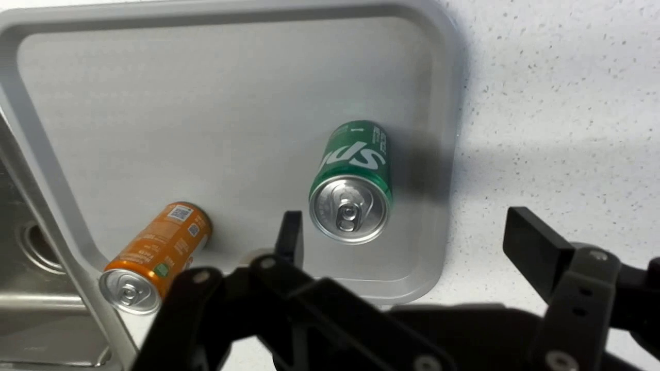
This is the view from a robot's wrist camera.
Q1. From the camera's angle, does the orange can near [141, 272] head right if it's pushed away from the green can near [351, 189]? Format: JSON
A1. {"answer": "no"}

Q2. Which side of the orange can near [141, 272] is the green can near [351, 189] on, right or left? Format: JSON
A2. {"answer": "right"}

